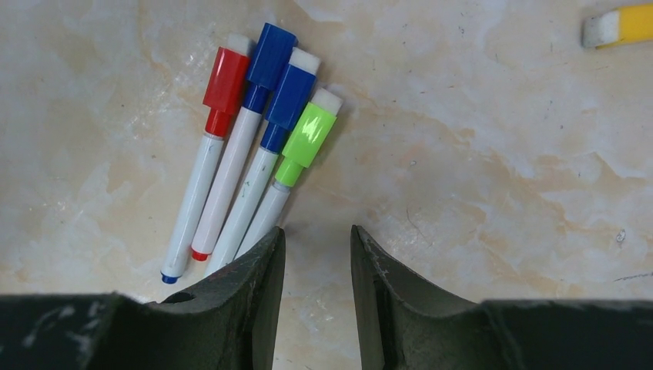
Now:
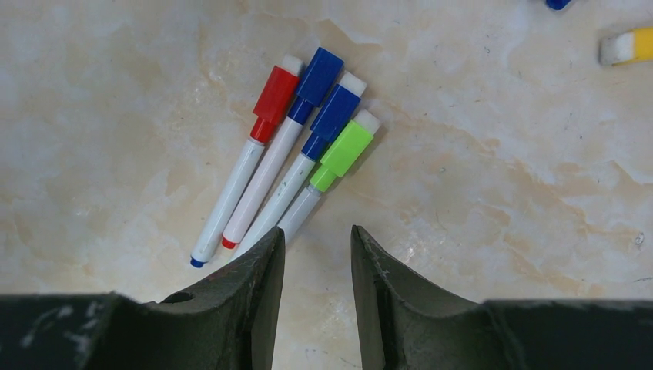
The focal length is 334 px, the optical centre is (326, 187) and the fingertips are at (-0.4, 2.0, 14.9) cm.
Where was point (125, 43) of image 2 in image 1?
[51, 17]
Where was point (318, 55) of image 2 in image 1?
[266, 30]
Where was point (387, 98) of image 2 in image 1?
[351, 83]
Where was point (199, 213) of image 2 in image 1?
[147, 212]
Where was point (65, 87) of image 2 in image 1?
out of view
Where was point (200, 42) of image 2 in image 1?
[140, 18]
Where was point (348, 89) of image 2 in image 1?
[299, 67]
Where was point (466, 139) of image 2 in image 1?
[438, 129]
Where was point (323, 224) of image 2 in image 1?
[291, 223]
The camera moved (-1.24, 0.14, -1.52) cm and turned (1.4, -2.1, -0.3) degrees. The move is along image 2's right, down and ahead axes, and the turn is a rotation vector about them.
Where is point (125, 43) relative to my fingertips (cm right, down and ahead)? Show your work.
Match in image 1: (51, 17)
Lens distortion: small
Without the rotation = (51, 17) rotated by (-1.4, 2.1, 0.3) degrees = (75, 30)
Disparity in x = 75 - 125 = -50 px
Pixels from centre = 75 - 326 = -251 px
Depth = (focal length * move right - pixels from centre * move ahead) / disparity = (334 * (-1.24) - (-251) * (-1.52)) / (-50) = (-414.16 - 381.52) / (-50) = -795.68 / (-50) = 15.9 cm
Right of the camera = (x - centre x) * depth / focal length = (125 - 326) * 15.9 / 334 = -9.6 cm
Down from the camera = (y - centre y) * depth / focal length = (43 - 187) * 15.9 / 334 = -6.9 cm
Offset = (right, down, depth) - fingertips = (-9.6, -6.9, 15.9) - (-0.4, 2.0, 14.9) = (-9.2, -8.9, 1.0) cm
Between the fingers? no
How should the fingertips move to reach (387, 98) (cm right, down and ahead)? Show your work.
Match in image 1: (351, 83)
Lens distortion: small
Without the rotation = (351, 83) rotated by (-1.4, 2.1, 0.3) degrees = (364, 92)
Disparity in x = 364 - 387 = -23 px
Pixels from centre = 364 - 326 = 38 px
Depth = (focal length * move right - pixels from centre * move ahead) / disparity = (334 * (-1.24) - 38 * (-1.52)) / (-23) = (-414.16 - (-57.76)) / (-23) = -356.4 / (-23) = 15.5 cm
Right of the camera = (x - centre x) * depth / focal length = (387 - 326) * 15.5 / 334 = 2.8 cm
Down from the camera = (y - centre y) * depth / focal length = (98 - 187) * 15.5 / 334 = -4.1 cm
Offset = (right, down, depth) - fingertips = (2.8, -4.1, 15.5) - (-0.4, 2.0, 14.9) = (3.2, -6.1, 0.6) cm
Between the fingers? no
